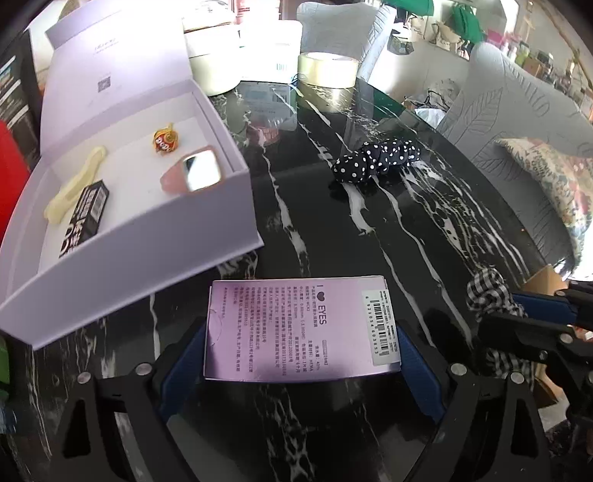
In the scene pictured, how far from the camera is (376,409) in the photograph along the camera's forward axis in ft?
0.30

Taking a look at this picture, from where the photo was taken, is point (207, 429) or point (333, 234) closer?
point (207, 429)

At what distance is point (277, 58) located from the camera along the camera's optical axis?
0.973 ft

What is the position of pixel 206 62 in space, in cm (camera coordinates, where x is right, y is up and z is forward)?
(-12.5, 25.2, 24.3)

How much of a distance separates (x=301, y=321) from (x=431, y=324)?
8.2 centimetres

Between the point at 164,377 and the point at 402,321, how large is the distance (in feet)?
0.35

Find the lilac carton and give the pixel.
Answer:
[300, 328]

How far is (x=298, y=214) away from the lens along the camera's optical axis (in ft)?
0.53

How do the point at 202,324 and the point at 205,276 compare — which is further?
the point at 205,276

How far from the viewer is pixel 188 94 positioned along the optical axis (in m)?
0.22

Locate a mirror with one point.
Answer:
(199, 172)

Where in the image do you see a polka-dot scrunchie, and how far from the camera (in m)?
[377,157], 0.172 m

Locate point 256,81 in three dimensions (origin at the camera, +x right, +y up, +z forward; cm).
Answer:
(-7.0, 28.0, 33.9)

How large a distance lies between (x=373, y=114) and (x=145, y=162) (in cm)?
28.3

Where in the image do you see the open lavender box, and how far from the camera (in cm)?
(153,239), 9.8 cm

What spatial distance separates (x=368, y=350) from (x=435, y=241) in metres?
0.11

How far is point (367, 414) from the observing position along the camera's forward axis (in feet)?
0.30

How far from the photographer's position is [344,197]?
0.17m

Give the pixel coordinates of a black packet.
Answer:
(85, 216)

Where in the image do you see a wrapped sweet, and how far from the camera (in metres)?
(165, 139), 0.186 metres

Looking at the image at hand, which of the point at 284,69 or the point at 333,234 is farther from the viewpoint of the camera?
the point at 284,69

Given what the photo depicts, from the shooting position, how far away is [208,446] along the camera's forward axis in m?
0.08

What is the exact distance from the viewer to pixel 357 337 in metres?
0.10
